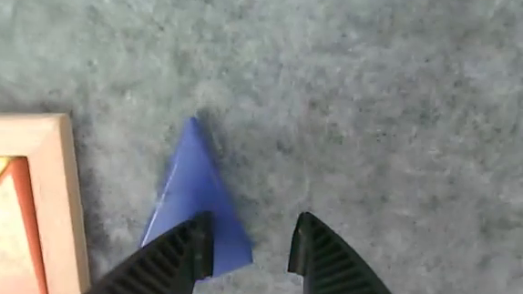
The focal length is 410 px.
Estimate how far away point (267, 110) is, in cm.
12.3
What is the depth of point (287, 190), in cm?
12.9
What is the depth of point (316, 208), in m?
0.130
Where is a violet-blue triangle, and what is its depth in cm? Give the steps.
Position in the image: (196, 193)
Edge pixels: (151, 221), (226, 187)
Size in the image = √((226 - 151)² + (221 - 187)²) = 82 px
True size ≈ 2.4 cm
Depth = focal length × true size / size in the image = 410 × 2.4 / 82 = 12.0 cm
